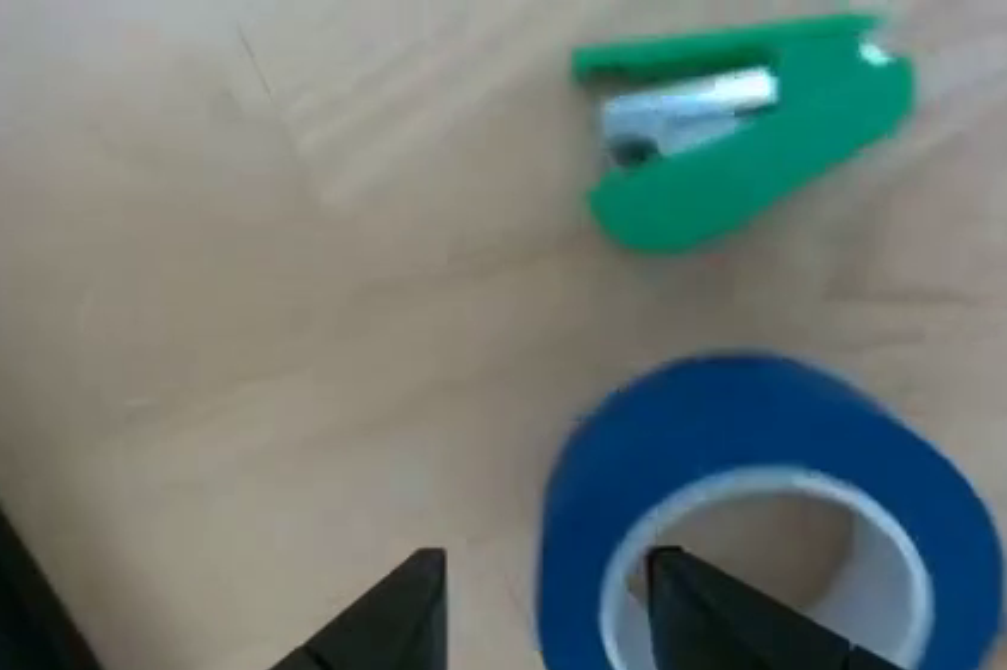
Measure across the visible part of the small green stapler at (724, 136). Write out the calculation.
True span ≈ 3.5 cm
Edge pixels: (607, 152), (908, 113)
Apparent span = √((908 − 607)² + (152 − 113)²) = 304 px
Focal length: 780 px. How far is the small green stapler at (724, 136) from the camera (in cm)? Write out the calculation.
Distance = focal length × true span / apparent span = 780 × 3.5 / 304 = 9.0 cm
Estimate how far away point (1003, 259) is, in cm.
10.9
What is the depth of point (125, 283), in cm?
13.0
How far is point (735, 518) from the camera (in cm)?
12.9
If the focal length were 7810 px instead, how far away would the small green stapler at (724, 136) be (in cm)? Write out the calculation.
Distance = focal length × true span / apparent span = 7810 × 3.5 / 304 = 89.9 cm
